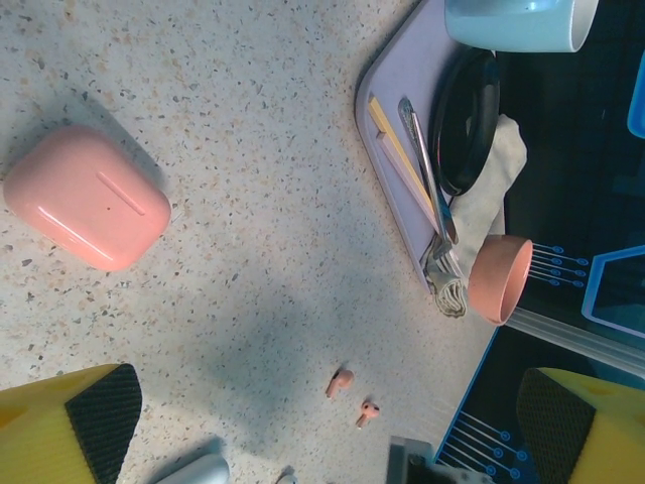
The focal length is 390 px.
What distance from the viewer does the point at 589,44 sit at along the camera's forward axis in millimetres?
406

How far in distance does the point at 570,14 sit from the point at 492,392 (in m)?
0.782

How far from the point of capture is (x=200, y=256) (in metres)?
0.223

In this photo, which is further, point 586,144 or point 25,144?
point 586,144

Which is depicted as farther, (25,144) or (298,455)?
(298,455)

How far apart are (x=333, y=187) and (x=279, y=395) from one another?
0.173 meters

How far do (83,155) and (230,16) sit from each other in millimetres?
106

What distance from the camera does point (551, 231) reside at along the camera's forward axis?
0.653m

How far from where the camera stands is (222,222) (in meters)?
0.228

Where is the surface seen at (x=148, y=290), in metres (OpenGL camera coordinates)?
(-0.091, -0.026, -0.204)

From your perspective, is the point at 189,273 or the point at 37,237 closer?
the point at 37,237

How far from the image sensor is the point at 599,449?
66 millimetres

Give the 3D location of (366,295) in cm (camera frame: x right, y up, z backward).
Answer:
(4.2, -5.3, -38.0)

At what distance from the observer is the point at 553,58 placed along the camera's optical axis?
0.435m

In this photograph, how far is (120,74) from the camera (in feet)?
0.546

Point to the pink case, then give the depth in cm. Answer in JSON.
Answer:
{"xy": [87, 197], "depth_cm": 15.0}

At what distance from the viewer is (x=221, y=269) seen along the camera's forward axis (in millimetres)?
237
